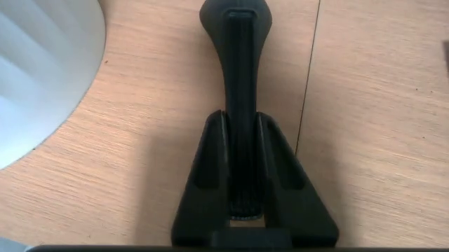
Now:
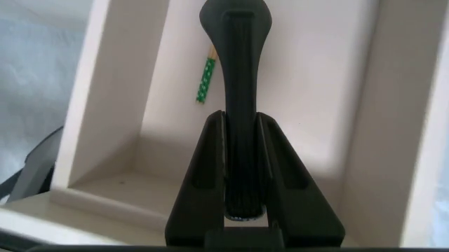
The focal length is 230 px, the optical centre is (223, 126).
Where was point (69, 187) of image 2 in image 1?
out of view
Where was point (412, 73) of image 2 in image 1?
out of view
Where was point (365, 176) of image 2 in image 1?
out of view
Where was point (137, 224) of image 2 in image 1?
out of view
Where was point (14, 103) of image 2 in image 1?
out of view
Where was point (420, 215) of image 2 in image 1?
out of view
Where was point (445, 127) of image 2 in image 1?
out of view
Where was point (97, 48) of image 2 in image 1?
out of view
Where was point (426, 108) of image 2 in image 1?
out of view
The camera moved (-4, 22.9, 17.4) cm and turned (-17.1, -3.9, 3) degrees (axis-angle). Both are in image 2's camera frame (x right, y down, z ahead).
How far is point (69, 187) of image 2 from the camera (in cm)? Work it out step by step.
In image 1: out of view, so can't triangulate
Depth ~ 24.4 cm
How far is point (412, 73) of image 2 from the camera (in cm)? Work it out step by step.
In image 1: out of view, so can't triangulate
Depth ~ 23.5 cm
